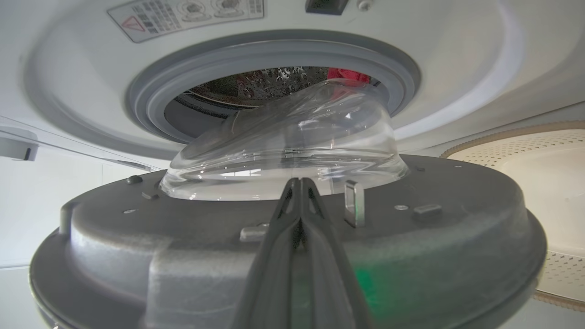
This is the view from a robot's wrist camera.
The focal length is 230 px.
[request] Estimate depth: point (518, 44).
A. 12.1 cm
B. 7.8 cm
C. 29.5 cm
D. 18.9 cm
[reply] A
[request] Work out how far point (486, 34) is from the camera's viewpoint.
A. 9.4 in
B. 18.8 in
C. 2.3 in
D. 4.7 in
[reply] D
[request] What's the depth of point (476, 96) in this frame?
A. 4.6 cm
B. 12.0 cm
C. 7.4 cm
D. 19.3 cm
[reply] D
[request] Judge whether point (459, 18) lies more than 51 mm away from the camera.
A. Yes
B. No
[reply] A
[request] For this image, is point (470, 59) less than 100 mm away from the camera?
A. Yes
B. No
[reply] B
